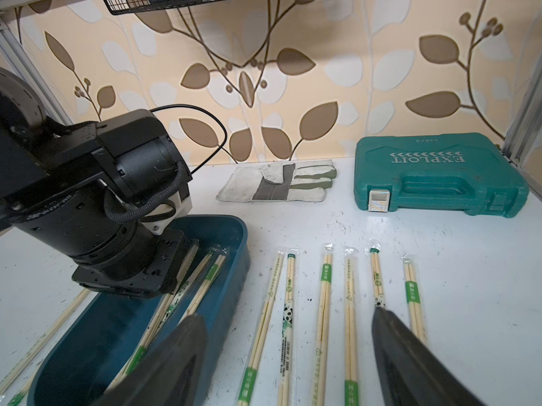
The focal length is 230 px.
farther from camera: the spot at pixel (129, 53) or the spot at pixel (389, 186)?
The spot at pixel (129, 53).
I'm checking: the spot at pixel (369, 246) further than 150 mm from the camera?
Yep.
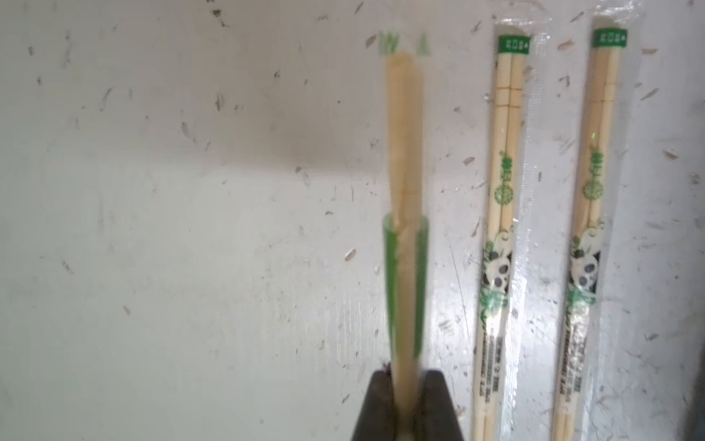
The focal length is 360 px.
farther from camera: the spot at pixel (113, 299) or the spot at pixel (245, 197)?
The spot at pixel (113, 299).
I'm checking: the spot at pixel (443, 315) further than 300 mm from the camera?
Nope.
